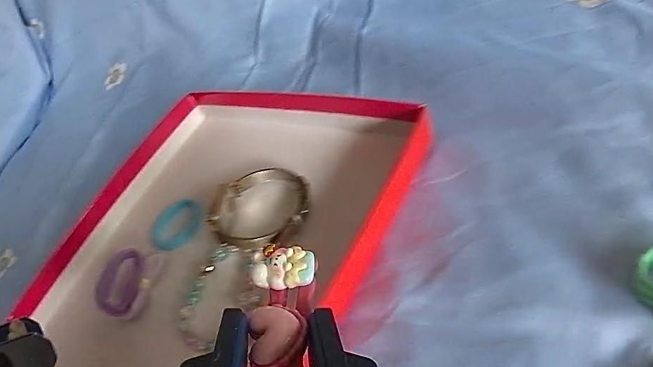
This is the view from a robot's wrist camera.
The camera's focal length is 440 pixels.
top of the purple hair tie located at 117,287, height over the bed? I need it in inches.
0.8 inches.
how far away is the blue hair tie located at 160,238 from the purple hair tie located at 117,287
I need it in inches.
1.9 inches.
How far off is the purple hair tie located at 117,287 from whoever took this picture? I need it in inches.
10.4 inches.
